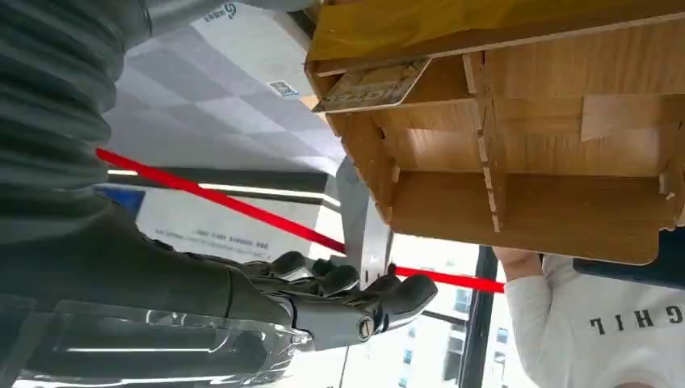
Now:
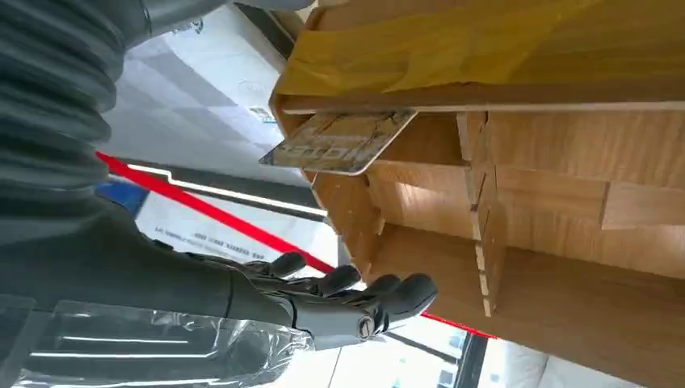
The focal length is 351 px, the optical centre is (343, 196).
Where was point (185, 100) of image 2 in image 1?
[172, 98]
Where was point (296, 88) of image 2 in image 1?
[327, 54]
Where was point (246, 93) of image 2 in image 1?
[269, 69]
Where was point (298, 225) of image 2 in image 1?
[299, 209]
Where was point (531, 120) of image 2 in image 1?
[518, 56]
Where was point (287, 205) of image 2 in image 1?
[287, 192]
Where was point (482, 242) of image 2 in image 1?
[488, 162]
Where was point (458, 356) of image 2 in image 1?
[466, 318]
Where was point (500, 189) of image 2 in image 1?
[498, 119]
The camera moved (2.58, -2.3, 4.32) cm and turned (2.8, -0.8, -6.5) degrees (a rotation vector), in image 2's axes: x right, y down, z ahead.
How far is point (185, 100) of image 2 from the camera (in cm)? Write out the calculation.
In image 1: (172, 98)
Lens distortion: small
With the camera's turn undone = (172, 98) rotated by (-2.8, 0.8, 6.5) degrees = (191, 99)
Parallax in x = 191 - 185 = 6 px, too small to triangulate
Depth by eye: about 252.5 cm
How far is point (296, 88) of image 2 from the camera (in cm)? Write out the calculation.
In image 1: (327, 54)
Lens distortion: small
With the camera's turn undone = (327, 54) rotated by (-2.8, 0.8, 6.5) degrees = (347, 73)
Parallax in x = 347 - 296 = 51 px
Pixels from centre = 347 - 343 = 4 px
Depth = (focal length * move right - pixels from centre * move ahead) / parallax = (351 * 2.58 - 4 * 4.32) / 51 = (905.58 - 17.28) / 51 = 888.3 / 51 = 17.4 cm
